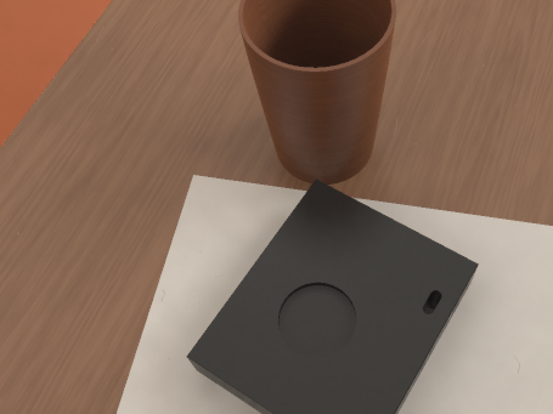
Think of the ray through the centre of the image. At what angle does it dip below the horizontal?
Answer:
61 degrees
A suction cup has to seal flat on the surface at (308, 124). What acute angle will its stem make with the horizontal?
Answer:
4 degrees
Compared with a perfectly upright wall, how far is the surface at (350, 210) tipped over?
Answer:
90 degrees
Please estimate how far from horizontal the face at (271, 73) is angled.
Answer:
87 degrees
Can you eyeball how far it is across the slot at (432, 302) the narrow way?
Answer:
0.6 cm
